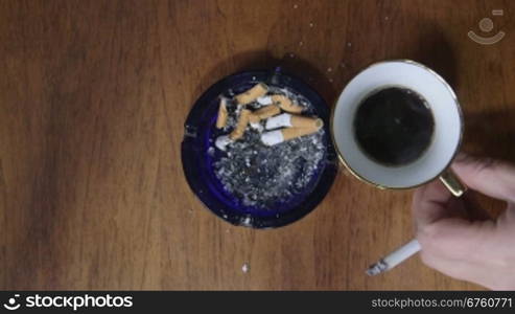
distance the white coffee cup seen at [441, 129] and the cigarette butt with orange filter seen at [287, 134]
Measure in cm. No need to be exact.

About 9cm

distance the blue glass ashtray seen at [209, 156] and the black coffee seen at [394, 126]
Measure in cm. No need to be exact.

About 11cm

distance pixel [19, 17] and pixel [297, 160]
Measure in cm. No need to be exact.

About 20cm

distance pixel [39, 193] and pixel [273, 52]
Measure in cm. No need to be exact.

About 17cm

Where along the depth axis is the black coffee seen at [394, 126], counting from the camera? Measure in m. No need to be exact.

About 0.52m

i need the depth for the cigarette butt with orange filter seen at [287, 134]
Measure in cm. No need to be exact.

About 53cm

